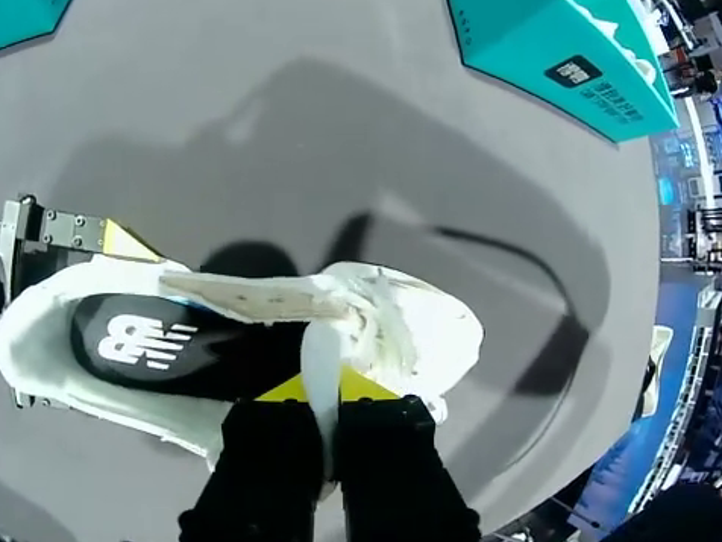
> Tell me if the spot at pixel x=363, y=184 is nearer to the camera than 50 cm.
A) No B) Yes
B) Yes
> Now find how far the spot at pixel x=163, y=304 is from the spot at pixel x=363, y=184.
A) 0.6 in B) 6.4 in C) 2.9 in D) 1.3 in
B) 6.4 in
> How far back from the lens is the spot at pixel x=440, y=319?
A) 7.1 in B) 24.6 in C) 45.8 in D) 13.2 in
A) 7.1 in
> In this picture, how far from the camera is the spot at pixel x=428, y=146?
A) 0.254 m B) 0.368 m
A) 0.254 m
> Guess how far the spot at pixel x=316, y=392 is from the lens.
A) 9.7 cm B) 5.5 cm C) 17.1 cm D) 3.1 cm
A) 9.7 cm
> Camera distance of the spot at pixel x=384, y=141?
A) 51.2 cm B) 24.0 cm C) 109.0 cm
B) 24.0 cm
